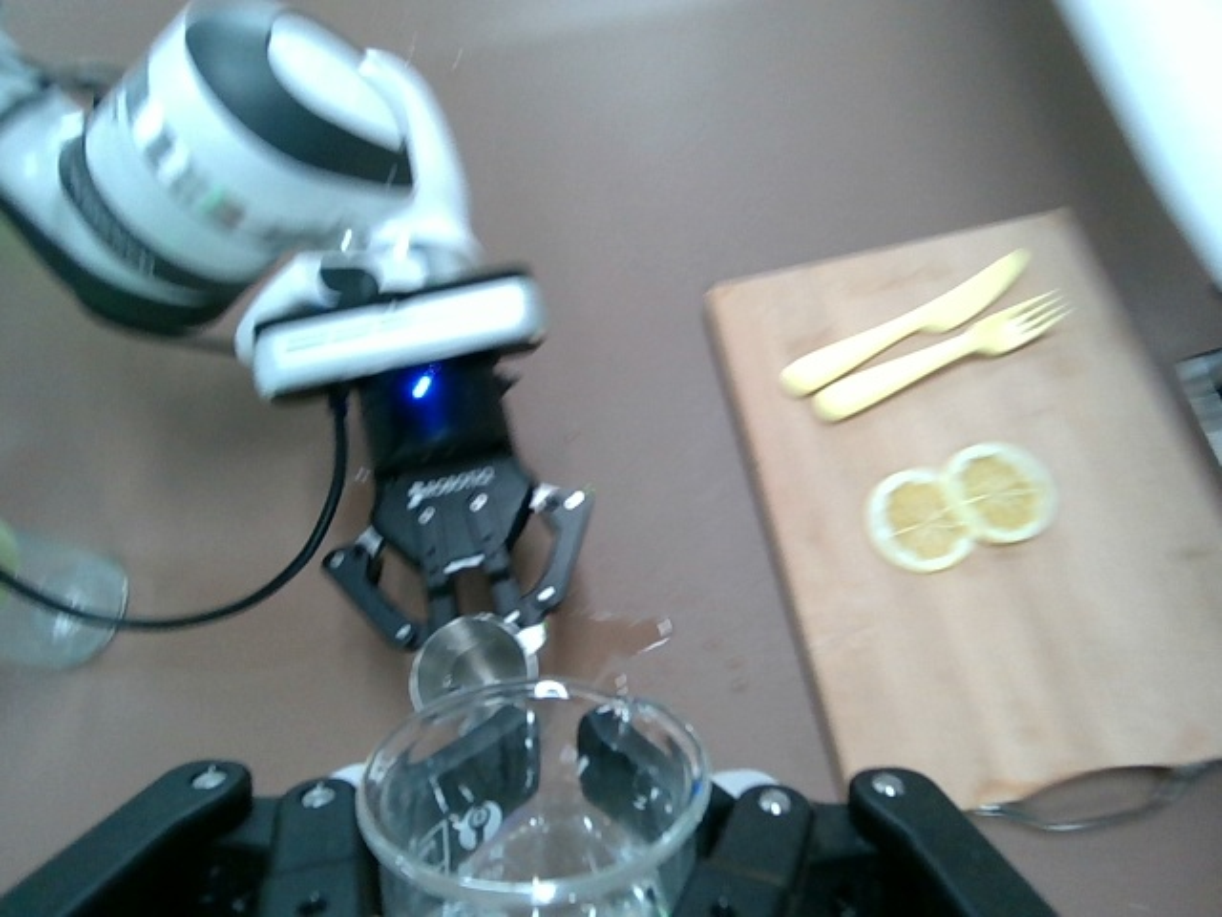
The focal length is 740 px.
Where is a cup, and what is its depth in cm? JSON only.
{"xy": [537, 797], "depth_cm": 12.7}
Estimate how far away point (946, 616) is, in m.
0.397
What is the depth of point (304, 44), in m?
0.295
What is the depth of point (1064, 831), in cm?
37.0
